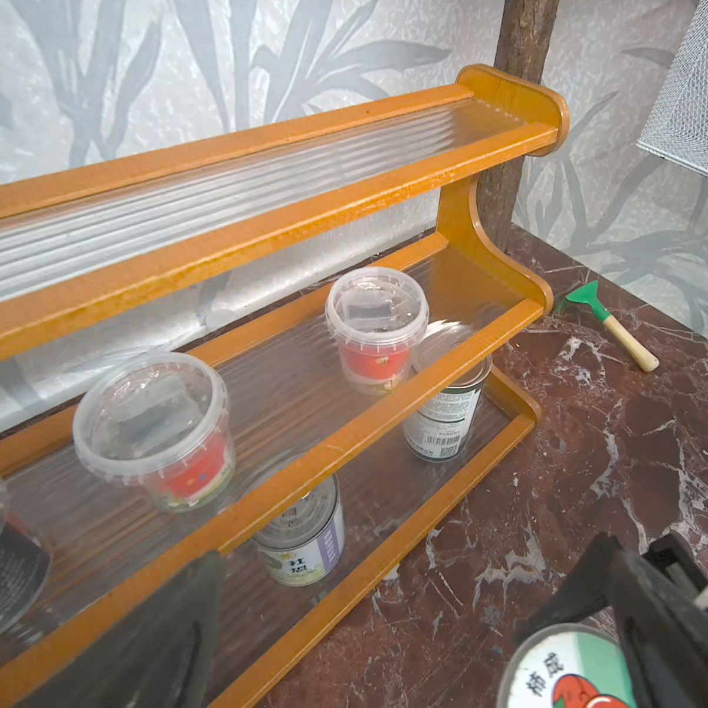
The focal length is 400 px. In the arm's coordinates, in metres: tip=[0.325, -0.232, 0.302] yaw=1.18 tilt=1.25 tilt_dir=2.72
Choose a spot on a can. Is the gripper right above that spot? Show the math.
Can: at (301, 540)
Spot straight below the gripper: below the picture
Gap right in the picture ≈ -0.063 m
Gap up in the picture ≈ 0.079 m
Picture right, in the arm's axes = (cos(yaw), sin(yaw)) = (cos(1.18), sin(1.18)) = (0.381, 0.925)
Picture up, in the arm's axes = (-sin(yaw), cos(yaw)) = (-0.925, 0.381)
Move = gap right × picture right + gap up × picture up = -0.063 × (0.381, 0.925) + 0.079 × (-0.925, 0.381) = (-0.097, -0.028) m
Goal = tip + move = (0.325, -0.232) + (-0.097, -0.028) = (0.228, -0.260) m
Distance to move = √((-0.097)² + (-0.028)²) = 0.101 m
Lined up (within 0.02 m)? 0.101 ≥ 0.02, so no
